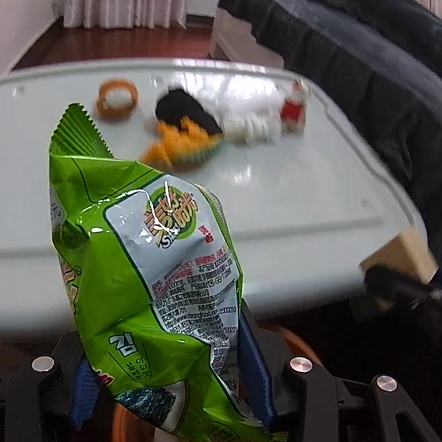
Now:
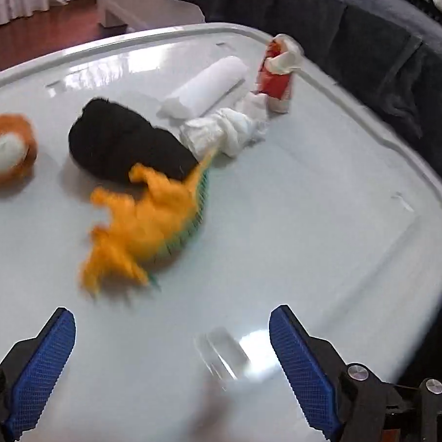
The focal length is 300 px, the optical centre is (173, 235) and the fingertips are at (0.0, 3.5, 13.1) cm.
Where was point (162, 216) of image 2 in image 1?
[190, 143]
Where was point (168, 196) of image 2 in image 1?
[196, 136]
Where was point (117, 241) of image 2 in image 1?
[163, 147]
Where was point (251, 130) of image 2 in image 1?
[265, 132]
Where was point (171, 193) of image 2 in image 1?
[198, 135]
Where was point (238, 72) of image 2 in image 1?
[275, 101]
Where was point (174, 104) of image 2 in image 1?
[225, 108]
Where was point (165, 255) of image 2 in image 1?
[184, 162]
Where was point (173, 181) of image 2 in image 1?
[202, 130]
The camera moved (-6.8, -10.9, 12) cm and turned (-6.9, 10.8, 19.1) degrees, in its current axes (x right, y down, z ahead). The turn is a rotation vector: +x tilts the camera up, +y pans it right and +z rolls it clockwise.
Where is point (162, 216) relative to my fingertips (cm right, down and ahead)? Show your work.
In image 1: (190, 143)
Lens distortion: small
Corrected for the turn = (190, 143) rotated by (6.9, -10.8, -19.1) degrees = (94, 109)
Disparity in y = 109 - 216 = -107 px
Pixels from centre = 109 - 235 = -126 px
Depth = (focal length · move down - pixels from centre · move ahead) / disparity = (300 · (-10.9) - (-126) · 12) / (-107) = (-3270 - (-1512)) / (-107) = -1758 / (-107) = 16.4 cm
Right of the camera = (x - centre x) · depth / focal length = (162 - 173) · 16.4 / 300 = -0.6 cm
Down from the camera = (y - centre y) · depth / focal length = (216 - 235) · 16.4 / 300 = -1.0 cm
Offset = (right, down, depth) - fingertips = (-0.6, -1.0, 16.4) - (0.0, 3.5, 13.1) = (-0.6, -4.5, 3.3) cm
Would closing now pinch that exact spot? no
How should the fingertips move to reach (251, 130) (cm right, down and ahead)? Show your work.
In image 1: (265, 132)
Lens distortion: significant, but it mostly cancels in the depth
Corrected for the turn = (265, 132) rotated by (6.9, -10.8, -19.1) degrees = (165, 78)
Disparity in x = 165 - 251 = -86 px
Pixels from centre = 165 - 173 = -8 px
Depth = (focal length · move right - pixels from centre · move ahead) / disparity = (300 · (-6.8) - (-8) · 12) / (-86) = (-2040 - (-96)) / (-86) = -1944 / (-86) = 22.6 cm
Right of the camera ≈ 6.3 cm
Down from the camera ≈ -8.5 cm
Offset = (right, down, depth) - fingertips = (6.3, -8.5, 22.6) - (0.0, 3.5, 13.1) = (6.3, -12.0, 9.5) cm
Would closing now pinch that exact spot? no
